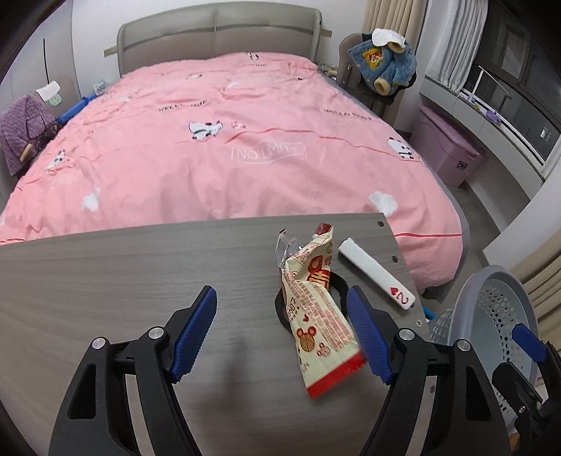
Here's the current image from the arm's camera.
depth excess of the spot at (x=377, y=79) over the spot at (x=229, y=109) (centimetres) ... 43.7
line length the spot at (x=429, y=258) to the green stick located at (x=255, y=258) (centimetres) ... Not in frame.
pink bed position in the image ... (x=217, y=140)
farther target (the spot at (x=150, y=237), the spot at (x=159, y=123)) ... spot at (x=159, y=123)
